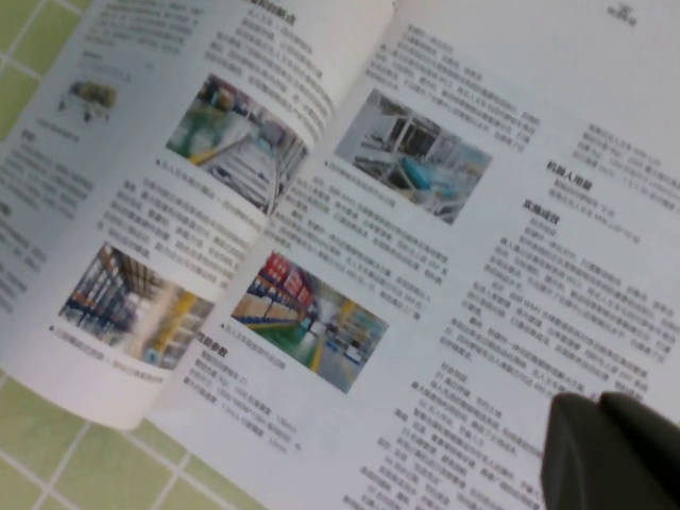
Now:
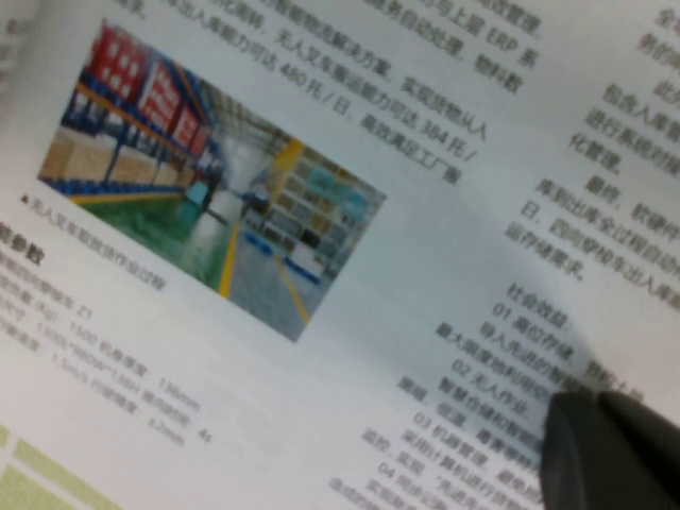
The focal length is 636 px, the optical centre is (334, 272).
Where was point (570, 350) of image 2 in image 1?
[468, 392]
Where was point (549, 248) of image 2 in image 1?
[457, 346]
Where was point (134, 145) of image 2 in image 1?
[279, 301]
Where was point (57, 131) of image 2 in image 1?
[244, 295]
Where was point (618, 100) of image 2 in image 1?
[479, 288]
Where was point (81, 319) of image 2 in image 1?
[241, 384]
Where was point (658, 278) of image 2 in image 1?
[500, 359]
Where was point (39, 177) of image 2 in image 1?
[231, 315]
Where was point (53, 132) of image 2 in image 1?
[242, 295]
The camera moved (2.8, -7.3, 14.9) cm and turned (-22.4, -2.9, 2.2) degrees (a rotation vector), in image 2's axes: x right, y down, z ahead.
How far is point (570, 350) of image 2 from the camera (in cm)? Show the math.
Match in image 1: (468, 392)
Lens distortion: small
Without the rotation = (468, 392) rotated by (22.4, 2.9, -2.2) degrees = (503, 134)
Parallax in y = 134 - 350 = -216 px
Pixels from centre = 134 - 272 = -138 px
Depth = (focal length · move down - pixels from centre · move ahead) / parallax = (636 · (-7.3) - (-138) · 14.9) / (-216) = (-4642.8 - (-2056.2)) / (-216) = -2586.6 / (-216) = 12.0 cm
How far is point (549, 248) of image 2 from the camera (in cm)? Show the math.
Match in image 1: (457, 346)
Lens distortion: small
Without the rotation = (457, 346) rotated by (22.4, 2.9, -2.2) degrees = (494, 86)
Parallax in y = 86 - 248 = -162 px
Pixels from centre = 86 - 272 = -186 px
Depth = (focal length · move down - pixels from centre · move ahead) / parallax = (636 · (-7.3) - (-186) · 14.9) / (-162) = (-4642.8 - (-2771.4)) / (-162) = -1871.4 / (-162) = 11.6 cm
